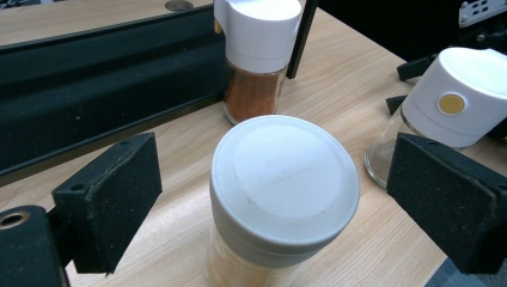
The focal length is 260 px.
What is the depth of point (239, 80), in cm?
24.1
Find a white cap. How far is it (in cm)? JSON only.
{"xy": [260, 22], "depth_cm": 19.0}
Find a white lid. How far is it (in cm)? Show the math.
Pixel: (283, 184)
Opposite edges: (225, 135), (330, 240)
Size in pixels = √((330 - 225)² + (240 - 135)²) = 148 px
Physical size ≈ 5.4 cm
Distance = focal length · physical size / size in pixels = 260 · 5.4 / 148 = 9.5 cm
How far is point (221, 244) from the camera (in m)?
0.118
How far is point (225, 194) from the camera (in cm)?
8.9
